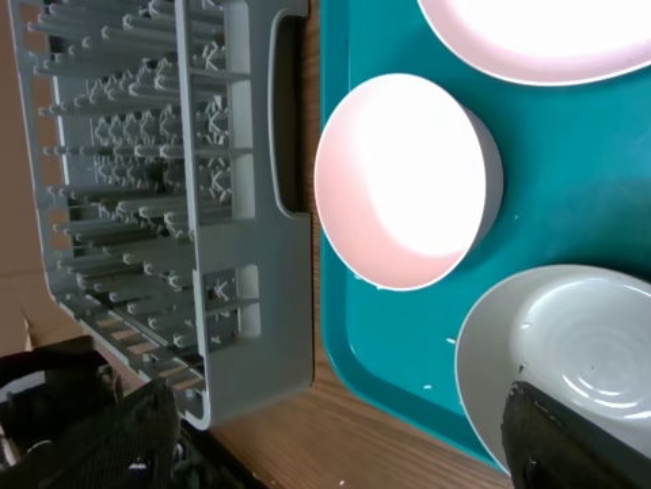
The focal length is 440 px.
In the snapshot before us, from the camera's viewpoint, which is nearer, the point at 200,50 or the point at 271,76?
the point at 200,50

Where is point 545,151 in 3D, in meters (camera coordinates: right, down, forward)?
(0.116, -0.049, 0.227)

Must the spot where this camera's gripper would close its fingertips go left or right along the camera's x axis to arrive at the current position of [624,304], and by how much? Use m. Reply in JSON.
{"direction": "right", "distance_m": 0.143}

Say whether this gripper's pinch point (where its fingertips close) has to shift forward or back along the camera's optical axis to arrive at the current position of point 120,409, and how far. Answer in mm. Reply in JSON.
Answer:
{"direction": "back", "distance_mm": 17}

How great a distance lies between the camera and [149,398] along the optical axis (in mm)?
85

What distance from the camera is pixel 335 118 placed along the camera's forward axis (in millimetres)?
270

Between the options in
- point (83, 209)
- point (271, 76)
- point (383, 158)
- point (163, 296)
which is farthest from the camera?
point (83, 209)

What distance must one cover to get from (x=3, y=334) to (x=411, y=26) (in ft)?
2.79

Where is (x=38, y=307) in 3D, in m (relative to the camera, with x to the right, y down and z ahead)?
(-0.521, 0.115, 0.809)

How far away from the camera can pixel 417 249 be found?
0.933 ft

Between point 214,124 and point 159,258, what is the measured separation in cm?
22.7

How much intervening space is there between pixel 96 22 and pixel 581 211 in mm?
580

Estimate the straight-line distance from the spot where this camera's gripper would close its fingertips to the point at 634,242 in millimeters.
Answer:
183

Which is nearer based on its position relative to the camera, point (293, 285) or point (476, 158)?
point (476, 158)

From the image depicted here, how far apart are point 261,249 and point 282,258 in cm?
2.3

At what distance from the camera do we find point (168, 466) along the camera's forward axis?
9.5cm

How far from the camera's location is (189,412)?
0.36 meters

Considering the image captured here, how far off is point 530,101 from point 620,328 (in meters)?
0.12

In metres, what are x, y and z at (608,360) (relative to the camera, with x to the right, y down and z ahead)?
(0.144, 0.059, 0.218)

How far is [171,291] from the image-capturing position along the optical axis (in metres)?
0.54

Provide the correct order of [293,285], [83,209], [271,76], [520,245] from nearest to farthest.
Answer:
[520,245], [271,76], [293,285], [83,209]

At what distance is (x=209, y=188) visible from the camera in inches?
12.55

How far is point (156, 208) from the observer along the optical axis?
49.0 centimetres

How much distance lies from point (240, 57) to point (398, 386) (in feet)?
0.87

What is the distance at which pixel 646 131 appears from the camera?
0.635 feet

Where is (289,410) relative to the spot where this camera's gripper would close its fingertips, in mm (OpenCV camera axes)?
(-38, 131, 343)
